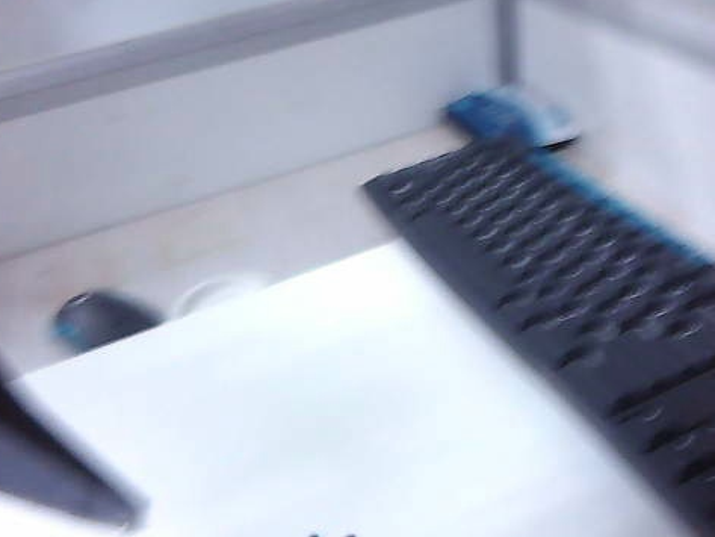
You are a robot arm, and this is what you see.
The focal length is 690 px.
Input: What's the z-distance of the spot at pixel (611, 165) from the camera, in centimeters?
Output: About 62 cm.
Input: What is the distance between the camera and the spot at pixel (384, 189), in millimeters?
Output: Close to 527 mm.
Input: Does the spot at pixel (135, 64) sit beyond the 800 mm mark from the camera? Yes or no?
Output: No
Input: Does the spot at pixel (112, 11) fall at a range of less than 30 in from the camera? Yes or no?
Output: Yes
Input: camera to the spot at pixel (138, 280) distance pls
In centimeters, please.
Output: Roughly 60 cm.
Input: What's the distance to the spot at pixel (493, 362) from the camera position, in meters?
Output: The camera is 0.39 m from the spot at pixel (493, 362).
